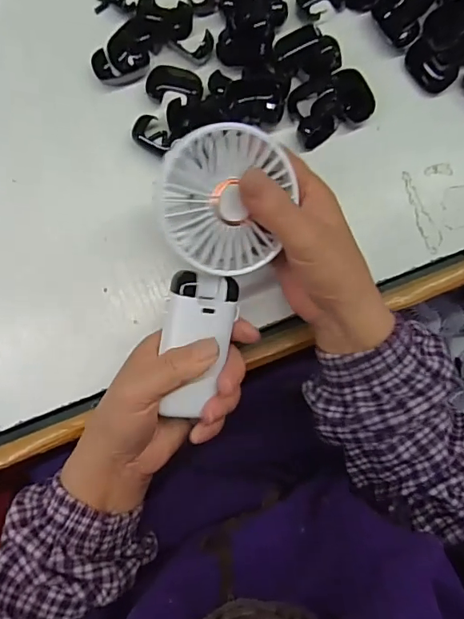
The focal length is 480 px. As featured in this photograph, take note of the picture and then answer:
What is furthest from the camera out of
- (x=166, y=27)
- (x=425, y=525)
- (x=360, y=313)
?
(x=166, y=27)

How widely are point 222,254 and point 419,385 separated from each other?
0.16 m

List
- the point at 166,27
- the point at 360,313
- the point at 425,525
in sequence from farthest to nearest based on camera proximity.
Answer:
the point at 166,27 → the point at 425,525 → the point at 360,313

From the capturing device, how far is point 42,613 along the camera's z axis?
0.31 meters

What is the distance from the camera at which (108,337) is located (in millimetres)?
377

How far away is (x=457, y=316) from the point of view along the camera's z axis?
36.55 inches

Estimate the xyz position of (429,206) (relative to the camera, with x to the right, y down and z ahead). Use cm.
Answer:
(16.1, -8.4, 39.6)

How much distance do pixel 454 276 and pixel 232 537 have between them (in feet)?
0.90

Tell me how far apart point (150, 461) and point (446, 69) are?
0.38m

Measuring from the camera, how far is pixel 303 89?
38.0cm

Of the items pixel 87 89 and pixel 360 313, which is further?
pixel 87 89

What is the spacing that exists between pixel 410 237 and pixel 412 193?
3.6 centimetres

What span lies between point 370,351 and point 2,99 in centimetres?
34.2

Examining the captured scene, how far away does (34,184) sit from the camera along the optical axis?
0.38m

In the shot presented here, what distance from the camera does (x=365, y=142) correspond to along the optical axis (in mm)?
397

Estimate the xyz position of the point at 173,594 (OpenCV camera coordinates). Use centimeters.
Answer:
(-3.5, 16.9, 28.8)

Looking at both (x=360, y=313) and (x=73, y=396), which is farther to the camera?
(x=73, y=396)

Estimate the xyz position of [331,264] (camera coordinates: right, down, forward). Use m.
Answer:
(0.060, -0.027, 0.292)

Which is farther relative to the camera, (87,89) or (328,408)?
(87,89)

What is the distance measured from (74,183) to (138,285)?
9.4 centimetres

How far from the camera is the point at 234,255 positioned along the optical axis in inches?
11.49

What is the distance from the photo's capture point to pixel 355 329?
0.31m

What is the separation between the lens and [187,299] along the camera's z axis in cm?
29.7
